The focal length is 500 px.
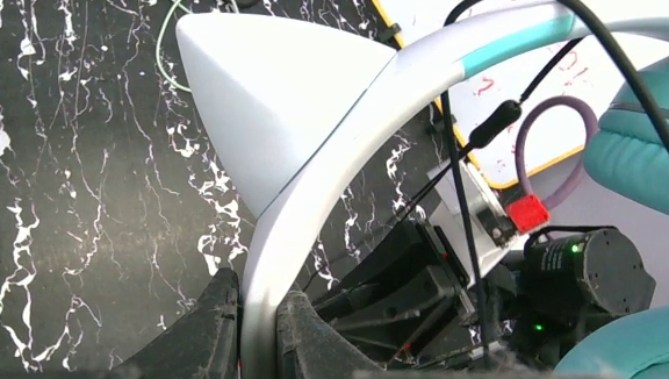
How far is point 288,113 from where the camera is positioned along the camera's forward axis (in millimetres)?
110

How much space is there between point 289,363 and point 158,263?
47.4 centimetres

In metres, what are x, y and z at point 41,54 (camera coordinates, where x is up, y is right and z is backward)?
(0.146, -0.314, -0.509)

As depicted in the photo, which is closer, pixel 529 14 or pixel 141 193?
pixel 529 14

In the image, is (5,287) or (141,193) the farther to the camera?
(141,193)

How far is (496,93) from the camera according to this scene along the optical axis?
734mm

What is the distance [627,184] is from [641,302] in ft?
0.879

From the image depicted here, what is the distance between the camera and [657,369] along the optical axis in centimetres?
17.0

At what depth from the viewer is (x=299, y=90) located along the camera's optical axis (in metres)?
0.111

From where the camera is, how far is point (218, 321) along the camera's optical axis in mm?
99

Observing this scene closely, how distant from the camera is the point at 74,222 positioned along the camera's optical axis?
0.485 m

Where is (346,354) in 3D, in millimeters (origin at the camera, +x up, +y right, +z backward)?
(-29, 2, -87)

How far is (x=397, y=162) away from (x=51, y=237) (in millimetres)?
456

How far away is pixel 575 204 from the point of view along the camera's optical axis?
831 mm

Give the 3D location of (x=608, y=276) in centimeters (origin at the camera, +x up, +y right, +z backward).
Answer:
(-5.6, 17.4, -34.4)

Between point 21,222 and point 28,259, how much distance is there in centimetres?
3.8

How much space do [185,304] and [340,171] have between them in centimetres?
46.4

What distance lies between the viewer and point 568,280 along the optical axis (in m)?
0.345

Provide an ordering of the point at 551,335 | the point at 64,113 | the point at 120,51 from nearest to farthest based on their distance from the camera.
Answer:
the point at 551,335
the point at 64,113
the point at 120,51

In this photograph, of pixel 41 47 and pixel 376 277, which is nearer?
pixel 376 277

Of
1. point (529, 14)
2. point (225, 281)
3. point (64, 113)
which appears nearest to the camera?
point (529, 14)

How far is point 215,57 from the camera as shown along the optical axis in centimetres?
11.4

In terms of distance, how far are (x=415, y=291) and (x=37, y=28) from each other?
47.8cm
